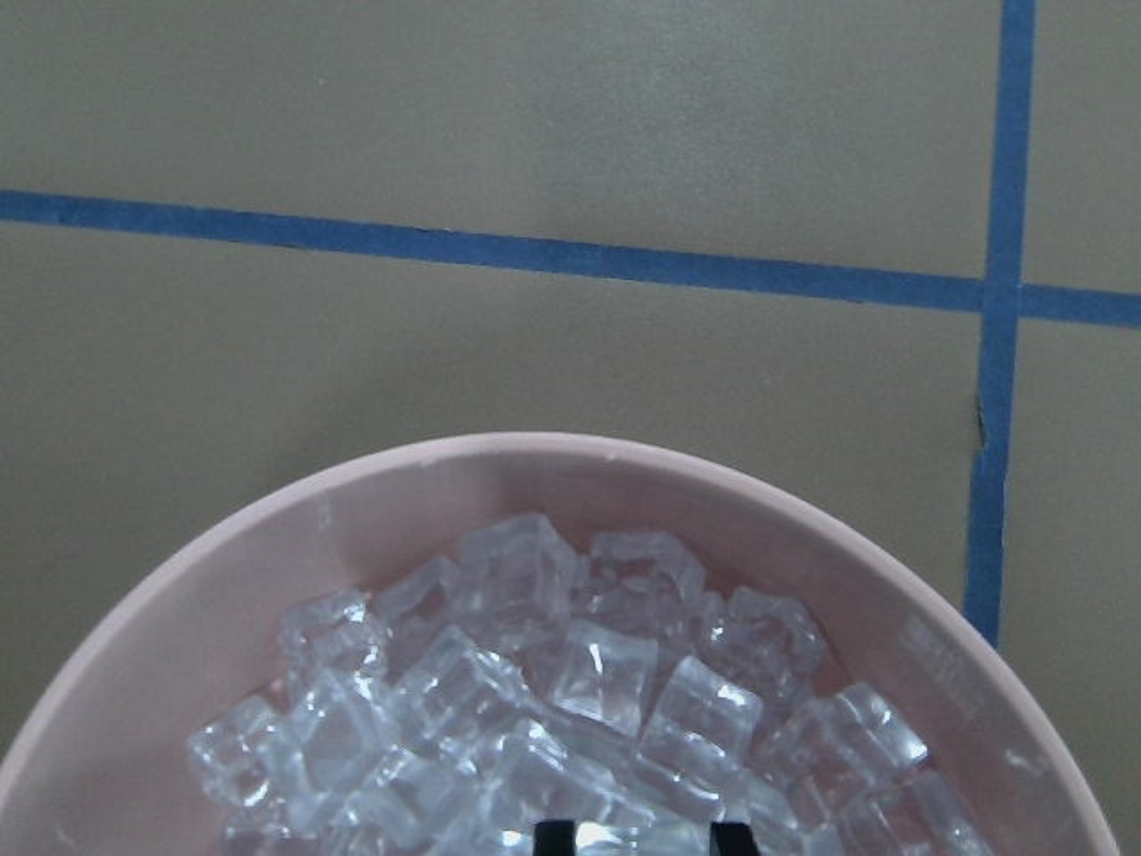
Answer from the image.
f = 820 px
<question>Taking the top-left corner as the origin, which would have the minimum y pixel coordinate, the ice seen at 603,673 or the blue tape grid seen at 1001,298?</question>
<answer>the blue tape grid</answer>
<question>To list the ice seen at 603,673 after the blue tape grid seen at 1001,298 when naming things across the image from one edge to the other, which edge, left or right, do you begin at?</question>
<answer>right</answer>
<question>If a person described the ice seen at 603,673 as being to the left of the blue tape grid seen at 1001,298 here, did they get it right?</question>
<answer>yes</answer>
